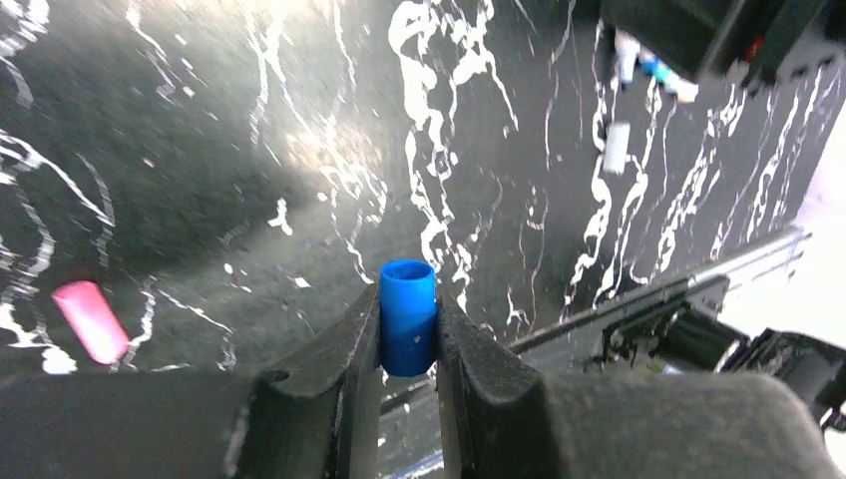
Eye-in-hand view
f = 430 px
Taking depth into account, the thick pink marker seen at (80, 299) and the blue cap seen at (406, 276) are 12.1cm apart.
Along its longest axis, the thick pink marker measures 3.4cm.
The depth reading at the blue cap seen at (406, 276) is 12.9cm.
